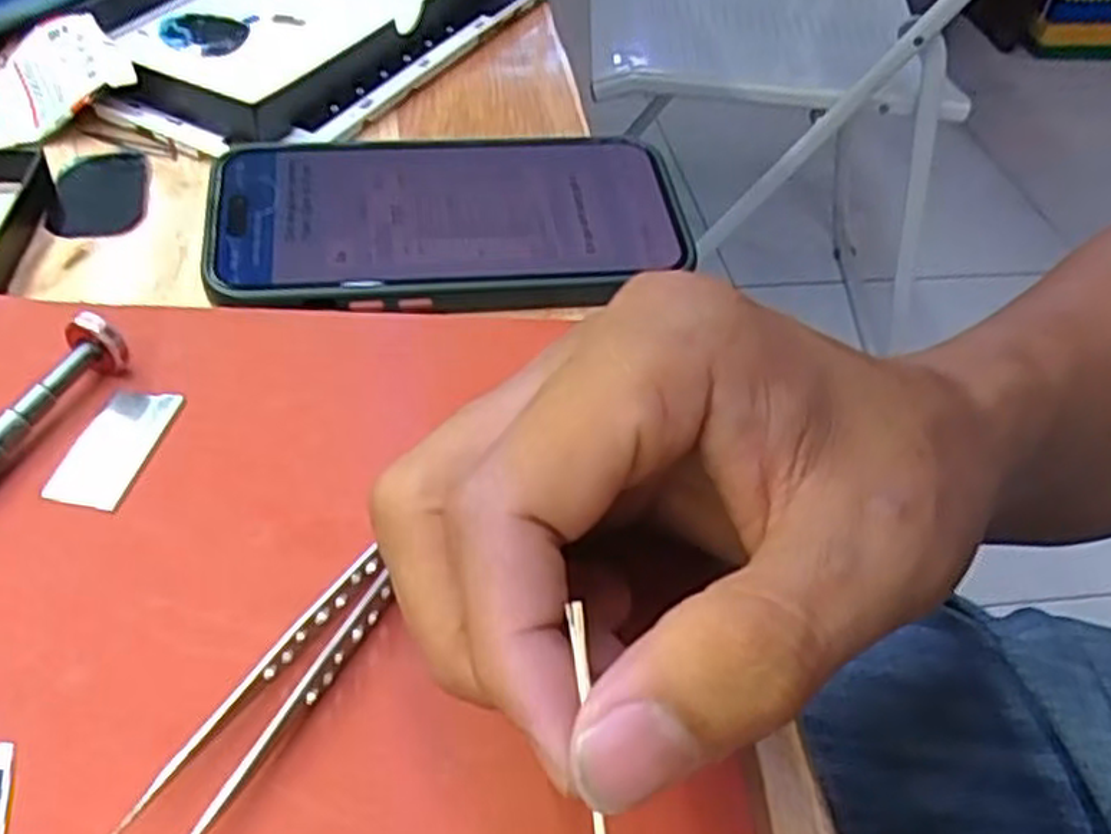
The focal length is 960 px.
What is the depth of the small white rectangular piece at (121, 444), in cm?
23.9
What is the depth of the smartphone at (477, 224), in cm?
30.2
